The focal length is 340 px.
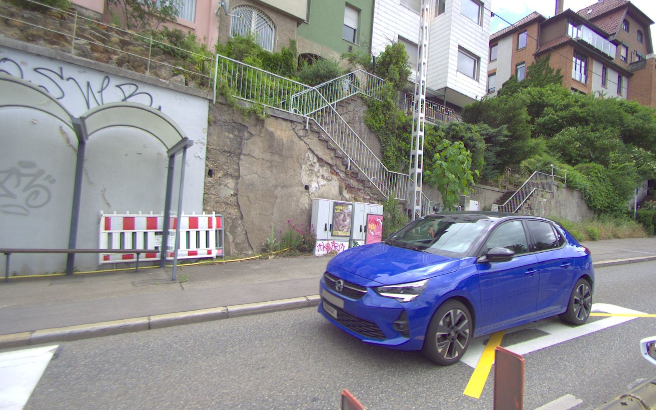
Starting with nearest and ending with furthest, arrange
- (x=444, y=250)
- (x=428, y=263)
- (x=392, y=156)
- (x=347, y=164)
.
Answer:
(x=428, y=263)
(x=444, y=250)
(x=347, y=164)
(x=392, y=156)

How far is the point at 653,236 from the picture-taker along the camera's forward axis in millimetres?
17246

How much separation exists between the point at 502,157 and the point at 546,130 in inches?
455

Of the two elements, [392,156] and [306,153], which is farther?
[392,156]

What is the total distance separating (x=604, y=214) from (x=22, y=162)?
81.6 feet

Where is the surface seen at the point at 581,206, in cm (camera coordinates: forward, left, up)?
(1963, -1462, 4)

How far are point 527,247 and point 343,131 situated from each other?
27.8 ft

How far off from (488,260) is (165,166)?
611cm

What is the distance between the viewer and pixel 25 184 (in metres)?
5.88

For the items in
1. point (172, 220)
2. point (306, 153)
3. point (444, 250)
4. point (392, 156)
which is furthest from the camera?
point (392, 156)

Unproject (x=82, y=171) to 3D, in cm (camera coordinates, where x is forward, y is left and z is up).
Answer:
(634, 468, 66)

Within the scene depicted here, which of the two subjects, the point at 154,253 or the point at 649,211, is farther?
the point at 649,211

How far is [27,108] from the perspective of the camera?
5950 mm

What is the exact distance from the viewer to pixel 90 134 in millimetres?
6454

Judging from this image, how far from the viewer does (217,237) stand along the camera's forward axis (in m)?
7.67

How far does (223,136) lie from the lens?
7932mm

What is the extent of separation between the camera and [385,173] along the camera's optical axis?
13.0 metres

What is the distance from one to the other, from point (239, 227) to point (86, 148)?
10.9ft

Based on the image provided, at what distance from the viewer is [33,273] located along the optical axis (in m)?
5.77

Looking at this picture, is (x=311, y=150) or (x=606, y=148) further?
(x=606, y=148)

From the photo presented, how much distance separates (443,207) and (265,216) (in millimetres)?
7909

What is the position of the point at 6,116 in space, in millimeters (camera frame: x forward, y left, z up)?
(5783, 5569, 1506)

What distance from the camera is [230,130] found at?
26.2 ft
